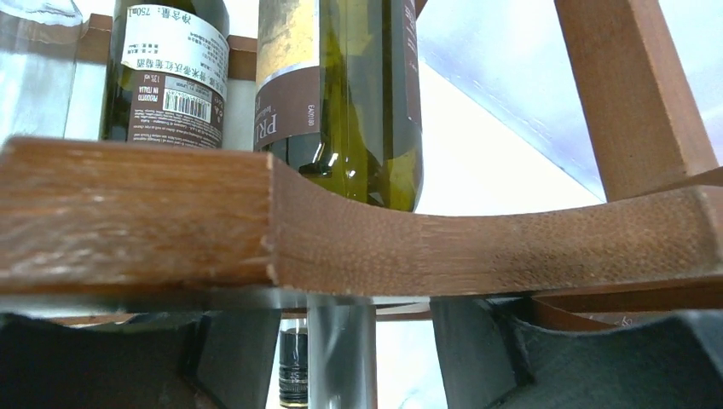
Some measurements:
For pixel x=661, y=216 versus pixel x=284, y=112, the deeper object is pixel x=284, y=112.
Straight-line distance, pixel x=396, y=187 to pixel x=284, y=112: 0.050 m.
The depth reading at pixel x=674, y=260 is 0.061 m.
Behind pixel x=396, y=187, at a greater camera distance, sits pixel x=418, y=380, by 0.156 m.
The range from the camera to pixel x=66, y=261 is 0.037 m.
